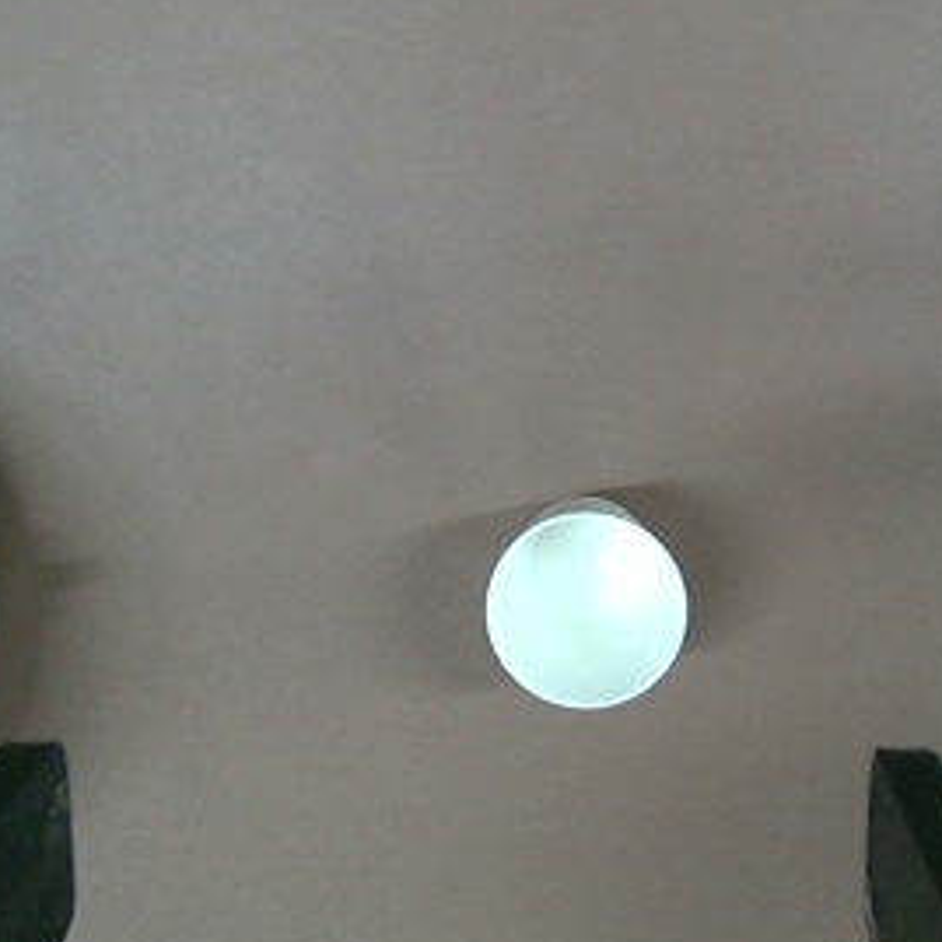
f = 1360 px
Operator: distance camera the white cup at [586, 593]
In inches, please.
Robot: about 21.2 inches
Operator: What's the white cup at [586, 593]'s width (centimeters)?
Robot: about 7.8 centimeters
